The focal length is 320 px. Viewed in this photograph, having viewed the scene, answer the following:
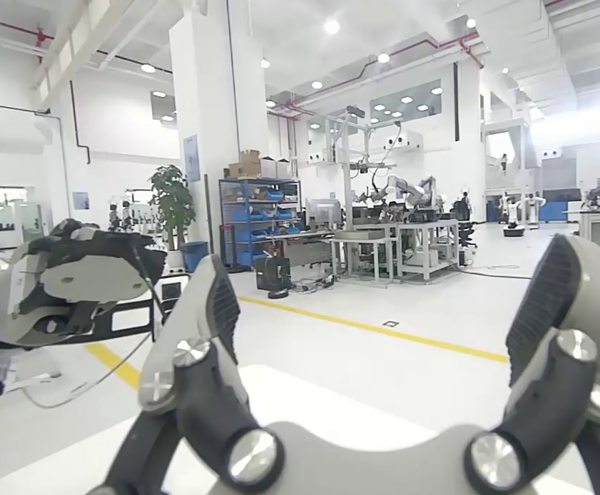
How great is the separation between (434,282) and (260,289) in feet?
7.570

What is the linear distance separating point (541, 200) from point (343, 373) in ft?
19.351

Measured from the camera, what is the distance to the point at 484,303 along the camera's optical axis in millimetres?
2917

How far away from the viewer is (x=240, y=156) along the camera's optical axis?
539.6 cm

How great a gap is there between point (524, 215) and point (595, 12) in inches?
138.26

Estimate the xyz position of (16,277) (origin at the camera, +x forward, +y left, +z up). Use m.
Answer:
(0.288, 0.196, -0.020)

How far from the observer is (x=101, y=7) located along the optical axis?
222.34 inches

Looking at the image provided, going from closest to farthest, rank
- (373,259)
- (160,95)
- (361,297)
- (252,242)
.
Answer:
1. (361,297)
2. (373,259)
3. (252,242)
4. (160,95)

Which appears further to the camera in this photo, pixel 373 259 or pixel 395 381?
pixel 373 259

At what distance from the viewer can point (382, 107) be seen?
6.694m

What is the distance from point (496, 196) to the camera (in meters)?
5.981

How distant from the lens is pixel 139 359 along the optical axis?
277.8 centimetres

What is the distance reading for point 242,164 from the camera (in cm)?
515.0

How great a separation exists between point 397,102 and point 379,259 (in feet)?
13.522

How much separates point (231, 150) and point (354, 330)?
12.444 feet

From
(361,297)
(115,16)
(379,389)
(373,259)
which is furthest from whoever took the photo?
(115,16)

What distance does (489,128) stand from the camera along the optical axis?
226.72 inches

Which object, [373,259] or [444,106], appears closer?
[373,259]

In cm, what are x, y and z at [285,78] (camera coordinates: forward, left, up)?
(678.7, 25.1, 357.5)

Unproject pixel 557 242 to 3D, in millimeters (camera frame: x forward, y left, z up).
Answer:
(72, -69, 1)

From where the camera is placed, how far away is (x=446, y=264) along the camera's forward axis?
411.4cm

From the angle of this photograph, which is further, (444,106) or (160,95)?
(160,95)

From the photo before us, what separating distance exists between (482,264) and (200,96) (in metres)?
4.953
